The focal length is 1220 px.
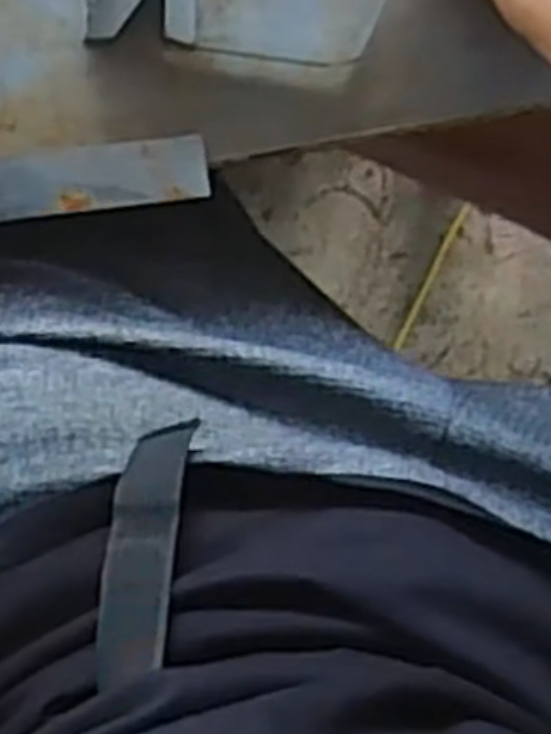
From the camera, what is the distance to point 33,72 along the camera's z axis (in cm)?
47.3

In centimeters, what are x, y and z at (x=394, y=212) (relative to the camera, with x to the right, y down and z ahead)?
(12.5, -16.4, 129.2)

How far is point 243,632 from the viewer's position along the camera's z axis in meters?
0.421

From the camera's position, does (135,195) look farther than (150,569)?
Yes

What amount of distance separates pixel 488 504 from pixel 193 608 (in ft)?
0.431

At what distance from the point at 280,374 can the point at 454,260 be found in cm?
84.3

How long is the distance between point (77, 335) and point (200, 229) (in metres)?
0.090

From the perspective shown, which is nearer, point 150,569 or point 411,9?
point 150,569

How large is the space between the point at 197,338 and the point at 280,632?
0.425 feet

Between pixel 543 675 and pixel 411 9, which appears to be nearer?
pixel 543 675

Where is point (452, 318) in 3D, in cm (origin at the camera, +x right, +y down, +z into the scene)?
(19.0, -5.4, 133.3)

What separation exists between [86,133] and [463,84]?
0.157 meters

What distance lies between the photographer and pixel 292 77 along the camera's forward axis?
488mm

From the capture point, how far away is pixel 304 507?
1.504 ft

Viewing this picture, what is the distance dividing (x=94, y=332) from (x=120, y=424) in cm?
4.0

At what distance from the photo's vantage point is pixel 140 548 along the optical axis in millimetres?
434

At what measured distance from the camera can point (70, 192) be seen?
478mm

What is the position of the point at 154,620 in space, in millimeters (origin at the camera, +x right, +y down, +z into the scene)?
(-41, 85, 420)

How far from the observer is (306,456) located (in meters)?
0.488

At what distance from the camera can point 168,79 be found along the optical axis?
0.481 m

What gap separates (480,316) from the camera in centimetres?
133.5
